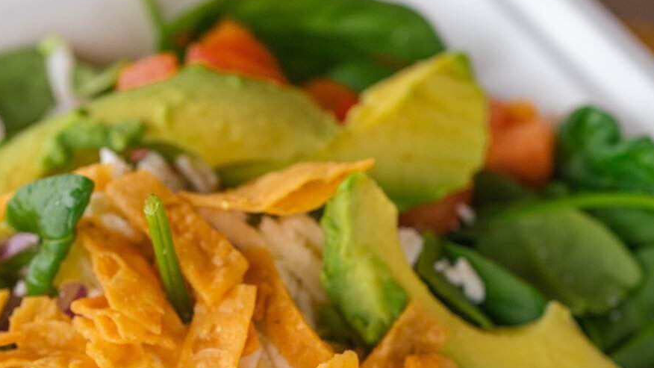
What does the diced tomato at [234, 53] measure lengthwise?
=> 2.2 cm.
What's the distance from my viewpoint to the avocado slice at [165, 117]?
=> 32.4 cm.
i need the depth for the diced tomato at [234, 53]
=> 36.9 cm.
